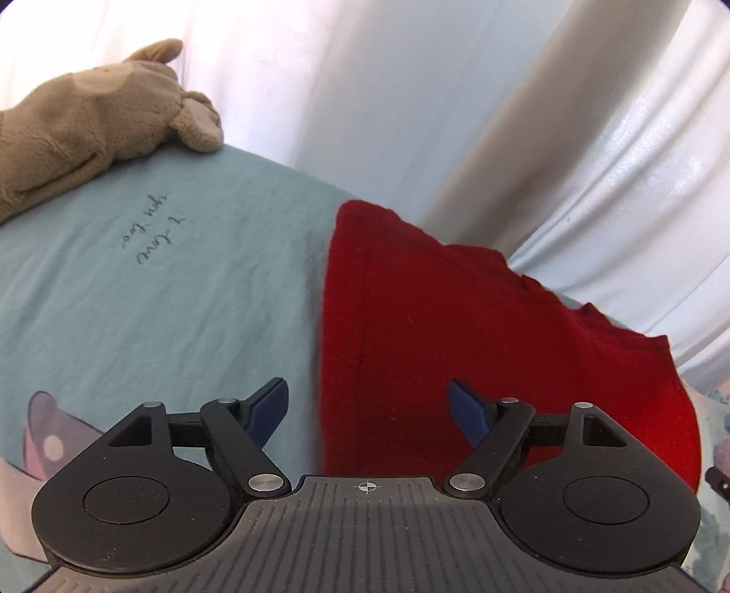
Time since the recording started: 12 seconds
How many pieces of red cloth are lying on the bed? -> There is one piece of red cloth.
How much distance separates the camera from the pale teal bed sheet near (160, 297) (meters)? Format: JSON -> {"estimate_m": 0.206}
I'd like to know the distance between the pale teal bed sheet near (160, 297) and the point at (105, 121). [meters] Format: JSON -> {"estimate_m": 0.207}
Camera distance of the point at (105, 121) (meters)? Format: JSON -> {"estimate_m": 0.224}
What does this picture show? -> A black two-fingered gripper is held over a folded red cloth on a teal sheet, with a tan plush toy at the upper left and pale curtain-like fabric behind.
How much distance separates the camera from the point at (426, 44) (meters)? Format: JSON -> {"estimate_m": 0.272}
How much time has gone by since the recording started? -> 12 seconds have gone by since the recording started.
